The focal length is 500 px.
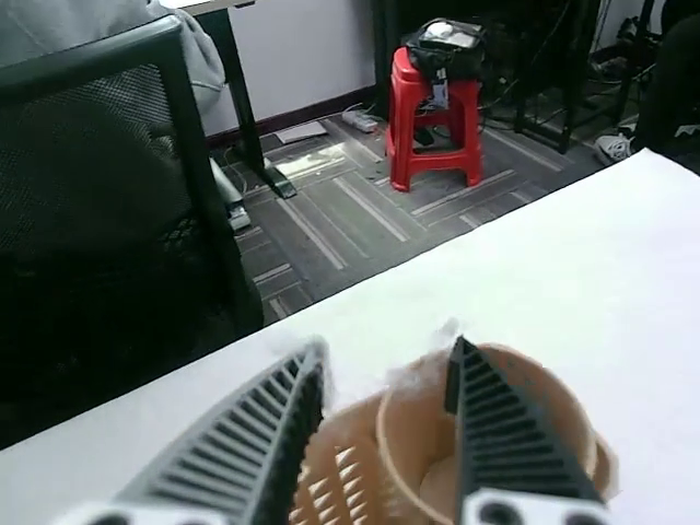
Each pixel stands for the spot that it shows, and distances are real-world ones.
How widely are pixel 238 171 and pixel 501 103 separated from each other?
110.4 centimetres

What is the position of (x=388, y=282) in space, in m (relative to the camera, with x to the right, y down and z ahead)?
(0.040, 0.021, 0.405)

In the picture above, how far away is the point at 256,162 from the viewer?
1.82 meters

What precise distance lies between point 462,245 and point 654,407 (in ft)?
0.59

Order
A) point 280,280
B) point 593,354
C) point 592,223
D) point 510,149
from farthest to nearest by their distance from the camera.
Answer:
point 510,149
point 280,280
point 592,223
point 593,354

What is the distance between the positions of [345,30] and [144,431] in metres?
1.88

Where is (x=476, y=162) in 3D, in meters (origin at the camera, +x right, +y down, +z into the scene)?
(0.467, -0.324, 1.709)

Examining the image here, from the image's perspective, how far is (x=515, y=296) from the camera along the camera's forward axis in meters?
0.39

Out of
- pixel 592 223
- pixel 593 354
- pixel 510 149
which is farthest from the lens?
pixel 510 149

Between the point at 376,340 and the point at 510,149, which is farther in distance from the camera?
the point at 510,149

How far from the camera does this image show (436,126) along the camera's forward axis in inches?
73.45

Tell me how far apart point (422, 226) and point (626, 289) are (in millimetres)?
1210

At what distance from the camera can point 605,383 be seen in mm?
335

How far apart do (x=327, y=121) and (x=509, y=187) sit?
746 millimetres

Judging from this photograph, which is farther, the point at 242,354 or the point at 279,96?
the point at 279,96

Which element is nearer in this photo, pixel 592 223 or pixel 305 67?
pixel 592 223

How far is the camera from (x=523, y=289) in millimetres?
391

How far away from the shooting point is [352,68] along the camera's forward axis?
2.04m

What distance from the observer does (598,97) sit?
6.646ft

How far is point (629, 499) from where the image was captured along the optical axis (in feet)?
0.94

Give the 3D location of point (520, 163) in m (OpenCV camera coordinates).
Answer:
(0.637, -0.331, 1.766)

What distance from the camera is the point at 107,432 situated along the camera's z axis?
33.3cm

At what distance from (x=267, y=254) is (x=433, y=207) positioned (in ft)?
1.86
